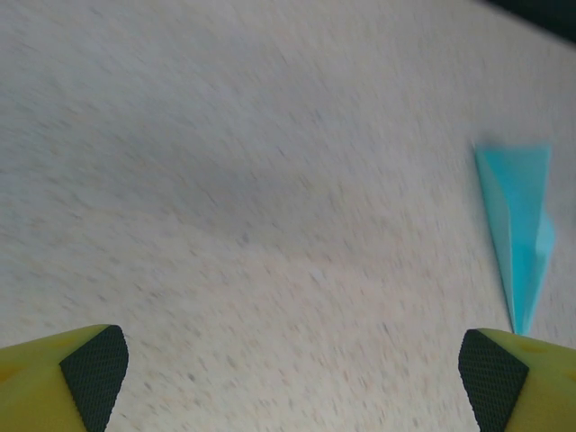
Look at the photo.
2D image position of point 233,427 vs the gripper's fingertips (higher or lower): Lower.
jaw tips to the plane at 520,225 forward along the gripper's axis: 0.223 meters.
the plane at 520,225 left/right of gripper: Right.
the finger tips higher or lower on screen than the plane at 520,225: Lower.
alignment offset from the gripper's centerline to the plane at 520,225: 0.213 meters right / 0.084 meters down.
